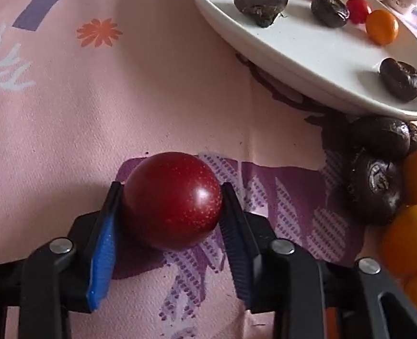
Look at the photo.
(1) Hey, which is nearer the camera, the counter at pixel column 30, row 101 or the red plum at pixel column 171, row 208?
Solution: the red plum
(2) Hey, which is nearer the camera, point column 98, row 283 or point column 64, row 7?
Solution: point column 98, row 283
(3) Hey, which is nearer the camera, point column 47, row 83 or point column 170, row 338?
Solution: point column 170, row 338
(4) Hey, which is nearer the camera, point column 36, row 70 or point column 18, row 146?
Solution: point column 18, row 146
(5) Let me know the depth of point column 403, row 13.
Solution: 14 inches
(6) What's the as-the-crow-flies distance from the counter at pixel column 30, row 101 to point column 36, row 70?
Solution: 1 inch
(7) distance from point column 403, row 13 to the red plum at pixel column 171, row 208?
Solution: 20 inches
